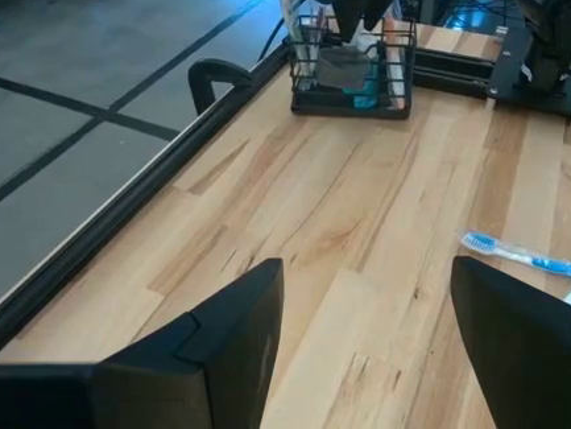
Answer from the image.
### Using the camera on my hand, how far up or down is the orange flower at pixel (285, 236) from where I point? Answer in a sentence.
I can't see the orange flower here.

